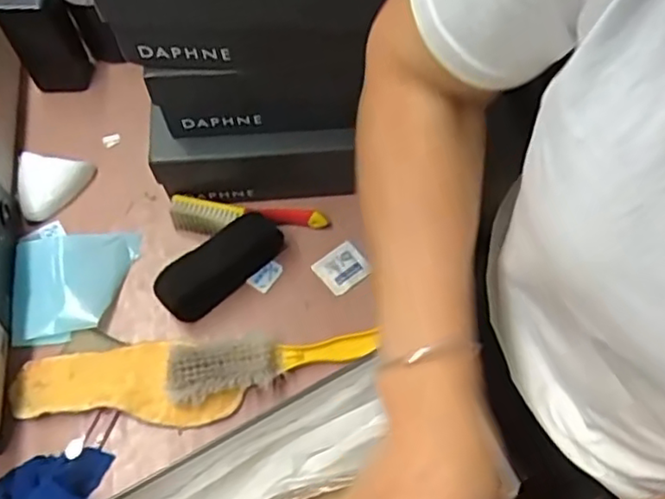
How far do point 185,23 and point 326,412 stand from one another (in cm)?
32.9

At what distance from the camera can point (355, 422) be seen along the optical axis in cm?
55.3

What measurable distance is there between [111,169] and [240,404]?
297 mm

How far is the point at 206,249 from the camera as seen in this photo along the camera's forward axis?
0.615 meters

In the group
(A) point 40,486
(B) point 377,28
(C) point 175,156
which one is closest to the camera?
(B) point 377,28

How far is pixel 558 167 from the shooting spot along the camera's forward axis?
0.271m

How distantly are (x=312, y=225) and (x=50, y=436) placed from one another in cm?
31.2

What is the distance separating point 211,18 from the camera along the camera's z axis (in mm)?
479

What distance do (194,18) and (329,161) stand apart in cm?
20.1

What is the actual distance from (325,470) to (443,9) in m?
0.386

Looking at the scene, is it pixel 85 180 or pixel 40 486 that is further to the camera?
pixel 85 180

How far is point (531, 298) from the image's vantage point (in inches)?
14.42

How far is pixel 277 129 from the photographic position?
61.9cm

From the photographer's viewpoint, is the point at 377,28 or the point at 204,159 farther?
the point at 204,159

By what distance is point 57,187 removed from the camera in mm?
681

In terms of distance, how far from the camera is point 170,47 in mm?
511

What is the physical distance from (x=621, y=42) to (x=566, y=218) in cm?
7.8

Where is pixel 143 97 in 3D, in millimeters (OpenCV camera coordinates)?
(-210, -170, 728)

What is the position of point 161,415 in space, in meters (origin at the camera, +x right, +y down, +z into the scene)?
(-0.157, 0.152, 0.605)

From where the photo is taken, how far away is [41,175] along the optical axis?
0.681 meters

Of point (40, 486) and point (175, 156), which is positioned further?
point (175, 156)

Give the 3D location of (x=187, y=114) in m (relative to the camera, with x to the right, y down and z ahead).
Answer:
(-0.130, -0.122, 0.590)

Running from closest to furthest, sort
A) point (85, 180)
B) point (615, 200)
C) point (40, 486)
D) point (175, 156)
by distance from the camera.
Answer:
point (615, 200) < point (40, 486) < point (175, 156) < point (85, 180)
